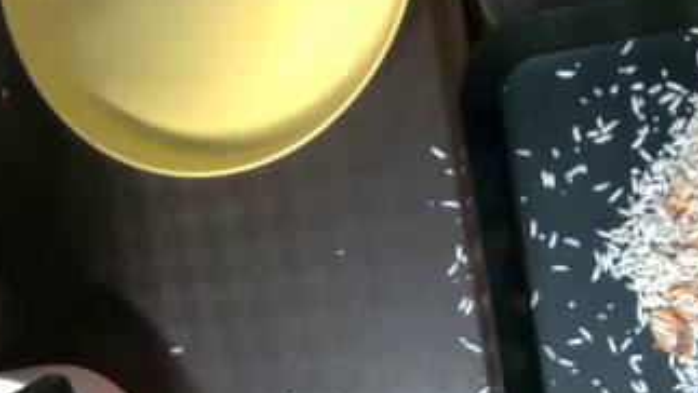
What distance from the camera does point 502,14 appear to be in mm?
257

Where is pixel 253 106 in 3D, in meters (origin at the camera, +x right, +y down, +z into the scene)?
(-0.039, -0.037, 0.291)

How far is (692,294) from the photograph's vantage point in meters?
0.245

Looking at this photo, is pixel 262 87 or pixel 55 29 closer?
pixel 262 87

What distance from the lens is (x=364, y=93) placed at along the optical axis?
10.90 inches

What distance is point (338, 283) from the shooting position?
0.290m

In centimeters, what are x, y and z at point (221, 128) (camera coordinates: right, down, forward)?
(-5.3, -2.9, 29.6)

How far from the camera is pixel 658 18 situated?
0.781 ft

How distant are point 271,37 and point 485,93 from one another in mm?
90

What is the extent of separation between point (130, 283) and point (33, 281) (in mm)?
54

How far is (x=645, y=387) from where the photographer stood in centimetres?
25.5

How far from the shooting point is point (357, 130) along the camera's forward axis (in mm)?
280

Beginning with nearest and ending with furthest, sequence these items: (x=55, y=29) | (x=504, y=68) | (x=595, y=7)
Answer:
1. (x=595, y=7)
2. (x=504, y=68)
3. (x=55, y=29)

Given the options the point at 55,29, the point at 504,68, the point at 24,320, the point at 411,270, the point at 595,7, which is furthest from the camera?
the point at 24,320

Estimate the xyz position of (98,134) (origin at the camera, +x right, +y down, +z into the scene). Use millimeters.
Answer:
(-106, -26, 302)

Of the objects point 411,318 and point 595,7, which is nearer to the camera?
point 595,7

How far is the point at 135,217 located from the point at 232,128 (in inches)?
2.53

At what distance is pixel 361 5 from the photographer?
27.0 centimetres

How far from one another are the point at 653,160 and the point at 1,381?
28.1 cm

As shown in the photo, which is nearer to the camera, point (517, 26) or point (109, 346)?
point (517, 26)

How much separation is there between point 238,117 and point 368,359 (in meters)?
0.113

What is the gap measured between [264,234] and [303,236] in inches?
0.70

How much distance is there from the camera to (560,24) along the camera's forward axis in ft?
0.797
